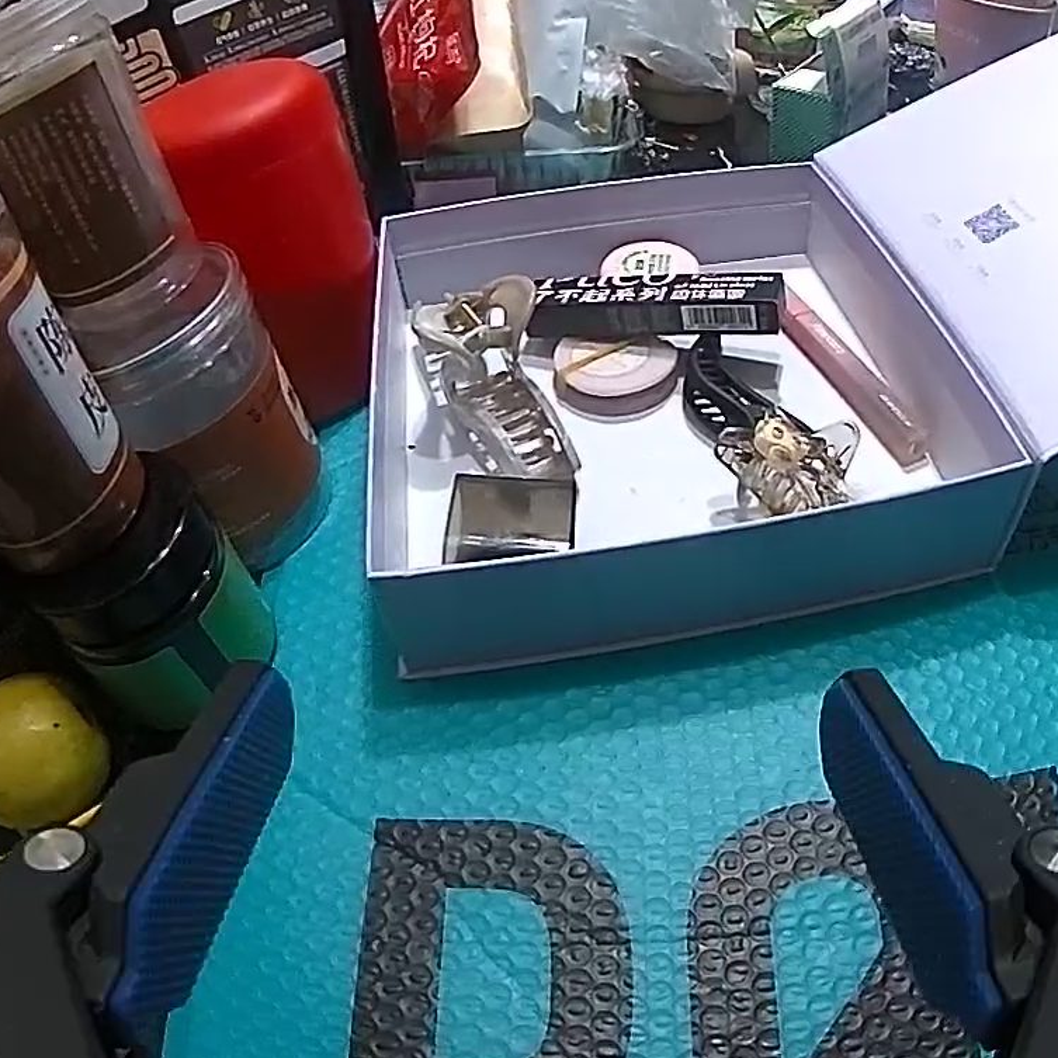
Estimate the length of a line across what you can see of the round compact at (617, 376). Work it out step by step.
Physical size ≈ 5.3 cm
Endpoints: (555, 378), (677, 376)
Size in pixels = √((677 - 555)² + (378 - 376)²) = 122 px
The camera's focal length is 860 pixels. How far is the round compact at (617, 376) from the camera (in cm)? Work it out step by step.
Distance from the camera = focal length · physical size / size in pixels = 860 · 5.3 / 122 = 37.4 cm
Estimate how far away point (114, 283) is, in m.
0.267
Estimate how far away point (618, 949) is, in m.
0.218
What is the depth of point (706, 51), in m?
0.483
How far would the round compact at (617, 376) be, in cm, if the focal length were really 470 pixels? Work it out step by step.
Distance from the camera = focal length · physical size / size in pixels = 470 · 5.3 / 122 = 20.4 cm
